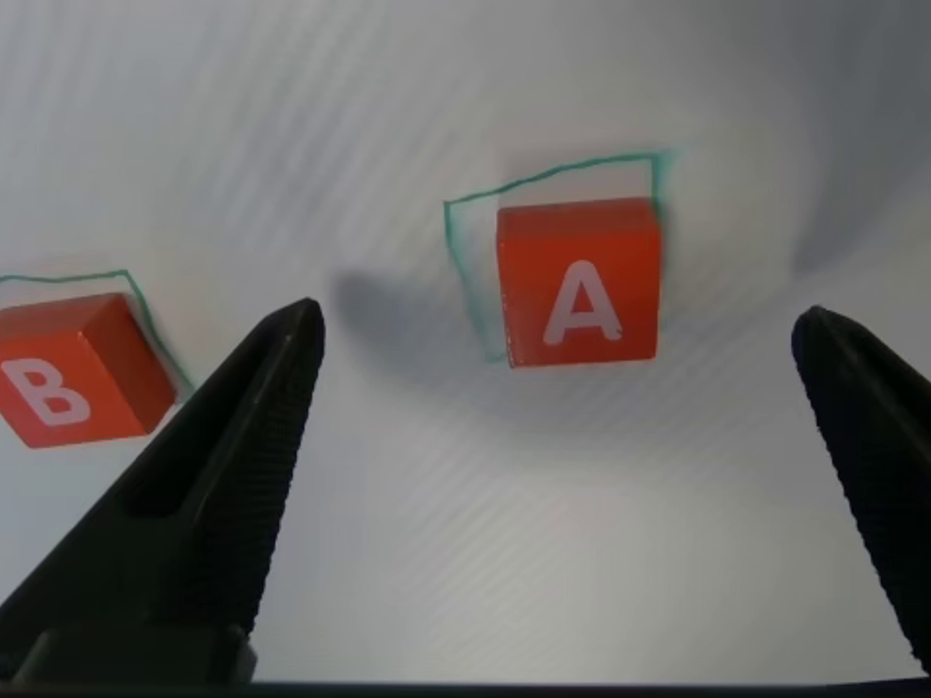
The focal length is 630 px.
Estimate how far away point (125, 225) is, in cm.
12.6
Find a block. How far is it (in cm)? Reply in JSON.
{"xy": [57, 357], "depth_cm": 12.7}
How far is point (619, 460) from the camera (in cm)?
16.2
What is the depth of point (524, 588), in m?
0.192
